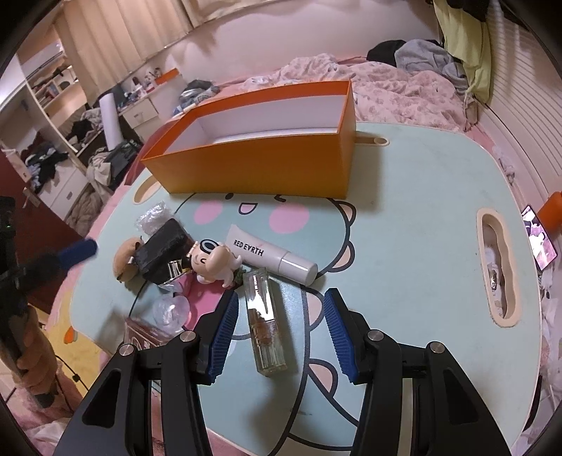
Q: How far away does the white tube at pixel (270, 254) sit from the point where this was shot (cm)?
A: 15.0
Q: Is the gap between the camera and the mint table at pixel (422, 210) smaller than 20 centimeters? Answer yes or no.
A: Yes.
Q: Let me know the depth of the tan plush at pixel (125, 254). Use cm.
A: 17.6
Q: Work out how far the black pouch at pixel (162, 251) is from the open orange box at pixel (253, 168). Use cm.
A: 10.9
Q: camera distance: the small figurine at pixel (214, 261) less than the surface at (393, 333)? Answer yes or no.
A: No.
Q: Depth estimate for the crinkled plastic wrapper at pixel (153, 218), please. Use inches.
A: 8.0
